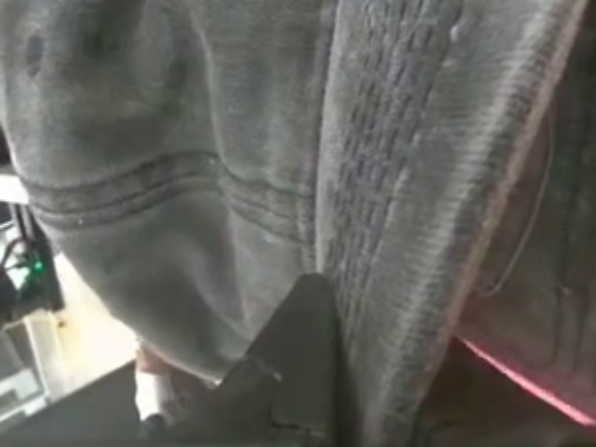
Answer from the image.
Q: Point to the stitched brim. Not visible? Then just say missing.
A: (445, 130)
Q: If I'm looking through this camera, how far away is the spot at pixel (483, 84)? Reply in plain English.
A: The spot at pixel (483, 84) is at a depth of 78 millimeters.
